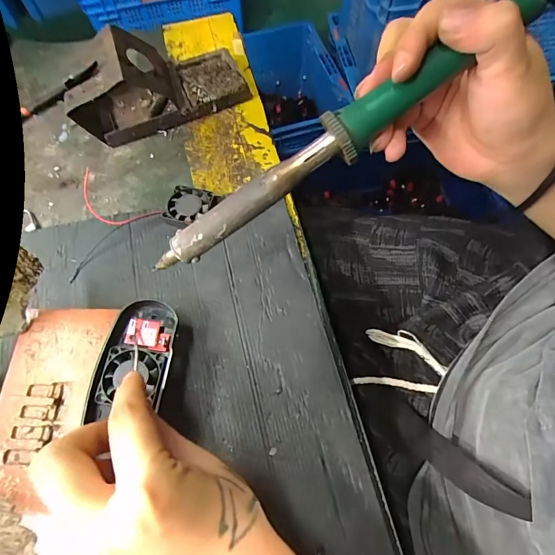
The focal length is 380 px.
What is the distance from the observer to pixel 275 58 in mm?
1116

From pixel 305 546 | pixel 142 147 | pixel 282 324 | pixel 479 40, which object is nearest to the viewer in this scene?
pixel 479 40

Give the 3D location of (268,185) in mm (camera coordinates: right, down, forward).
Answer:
(-5, -55, 227)

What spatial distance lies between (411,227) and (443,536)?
0.289m

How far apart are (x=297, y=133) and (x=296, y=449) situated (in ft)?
2.784

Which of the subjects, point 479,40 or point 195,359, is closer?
point 479,40

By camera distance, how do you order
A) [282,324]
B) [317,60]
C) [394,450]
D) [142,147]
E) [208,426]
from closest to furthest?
1. [208,426]
2. [282,324]
3. [394,450]
4. [142,147]
5. [317,60]

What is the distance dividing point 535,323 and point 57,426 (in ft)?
1.336

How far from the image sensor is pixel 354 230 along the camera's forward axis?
0.413 meters

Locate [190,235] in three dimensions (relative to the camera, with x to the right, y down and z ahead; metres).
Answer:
(-0.055, -0.027, 0.241)

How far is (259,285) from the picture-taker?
0.329m

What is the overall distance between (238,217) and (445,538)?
31.6 centimetres

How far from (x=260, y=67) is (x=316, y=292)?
1072mm

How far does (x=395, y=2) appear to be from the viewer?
750 millimetres

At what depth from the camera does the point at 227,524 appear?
6.88 inches

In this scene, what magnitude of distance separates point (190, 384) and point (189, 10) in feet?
4.829

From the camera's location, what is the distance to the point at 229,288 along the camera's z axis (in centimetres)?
32.8

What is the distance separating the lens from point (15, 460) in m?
0.261

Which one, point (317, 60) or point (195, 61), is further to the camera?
point (317, 60)

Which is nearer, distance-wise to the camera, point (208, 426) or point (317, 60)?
point (208, 426)

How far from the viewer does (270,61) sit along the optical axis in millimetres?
1132

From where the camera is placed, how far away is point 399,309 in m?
0.395

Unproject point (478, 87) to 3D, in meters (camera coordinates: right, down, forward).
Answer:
(0.111, -0.104, 0.209)
